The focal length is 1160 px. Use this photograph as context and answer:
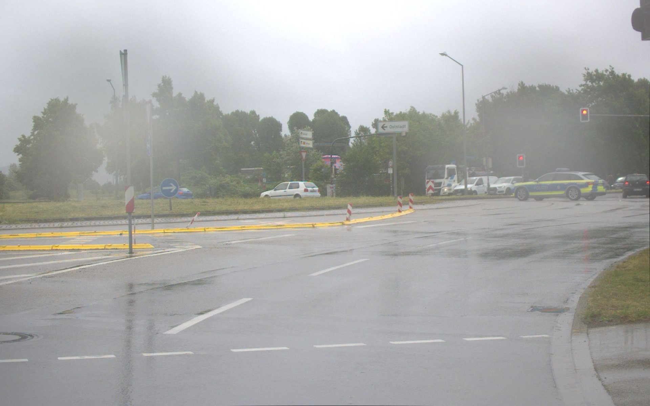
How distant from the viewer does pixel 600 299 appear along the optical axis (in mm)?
12350

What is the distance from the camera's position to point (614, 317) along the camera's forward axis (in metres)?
11.5

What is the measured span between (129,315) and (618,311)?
37.4ft

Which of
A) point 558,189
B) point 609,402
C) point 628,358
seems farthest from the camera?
point 558,189

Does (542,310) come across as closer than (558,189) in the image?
Yes

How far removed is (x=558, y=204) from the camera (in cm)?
5807

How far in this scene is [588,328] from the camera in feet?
36.8

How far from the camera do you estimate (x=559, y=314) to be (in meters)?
12.6

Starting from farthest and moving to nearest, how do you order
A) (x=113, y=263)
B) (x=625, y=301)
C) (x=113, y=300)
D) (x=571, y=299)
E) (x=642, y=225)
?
(x=113, y=300), (x=113, y=263), (x=571, y=299), (x=625, y=301), (x=642, y=225)

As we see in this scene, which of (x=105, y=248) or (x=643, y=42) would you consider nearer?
(x=643, y=42)

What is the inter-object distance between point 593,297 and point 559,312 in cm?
64

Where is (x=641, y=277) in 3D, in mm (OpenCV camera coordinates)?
(4047, 995, 14721)

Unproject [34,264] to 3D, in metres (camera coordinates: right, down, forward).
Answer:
(-4.68, 1.05, 18.82)

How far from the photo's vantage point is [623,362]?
9.22m

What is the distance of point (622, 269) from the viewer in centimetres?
1609

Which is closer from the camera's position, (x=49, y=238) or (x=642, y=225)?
(x=642, y=225)

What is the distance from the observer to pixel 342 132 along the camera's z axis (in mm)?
45943

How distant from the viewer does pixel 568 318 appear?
12.3 m

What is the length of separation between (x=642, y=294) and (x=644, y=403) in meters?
5.60

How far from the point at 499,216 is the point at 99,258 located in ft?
55.7

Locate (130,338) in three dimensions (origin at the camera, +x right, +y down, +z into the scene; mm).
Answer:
(-3541, 2557, 21317)

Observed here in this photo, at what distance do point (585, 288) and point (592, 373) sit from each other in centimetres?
613

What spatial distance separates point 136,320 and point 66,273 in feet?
13.5
